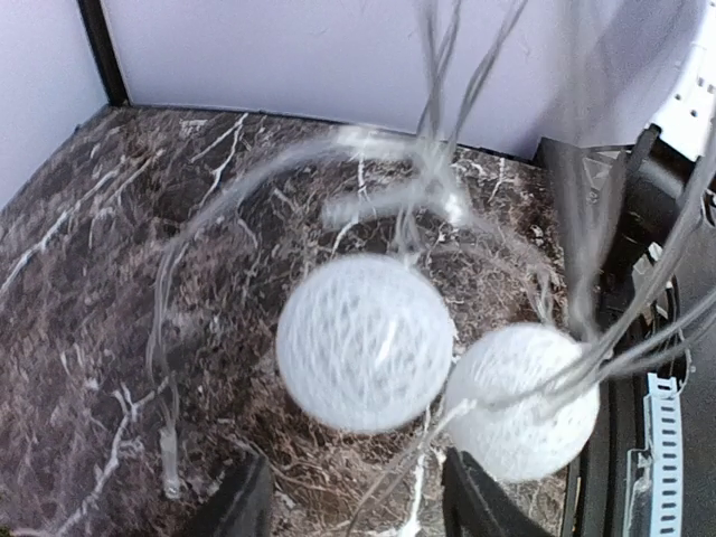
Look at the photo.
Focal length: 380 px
From where the picture was taken, pixel (661, 139) is about 213 mm away.
From the lens, pixel (515, 281) is about 328 mm away.
The range from the camera to pixel (582, 463) is 228 mm.
Going straight from pixel (661, 139) to pixel (413, 95) covers 343 mm.
Of pixel (413, 95) and pixel (538, 52), the camera is farther from pixel (413, 95).
Checking pixel (201, 204) against pixel (299, 517), the one with less depth is pixel (299, 517).
